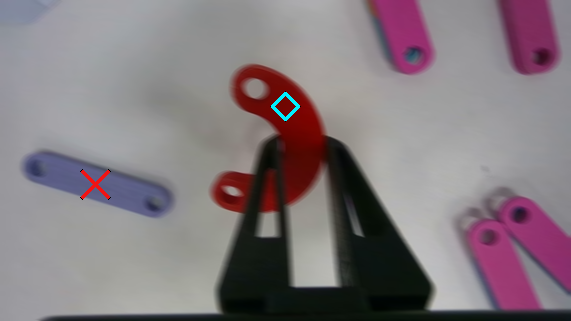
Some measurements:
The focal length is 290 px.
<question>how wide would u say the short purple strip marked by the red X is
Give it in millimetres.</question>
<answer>20 millimeters</answer>
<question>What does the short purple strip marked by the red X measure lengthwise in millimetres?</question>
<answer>91 millimeters</answer>
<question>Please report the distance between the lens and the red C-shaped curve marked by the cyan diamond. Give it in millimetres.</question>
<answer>122 millimeters</answer>
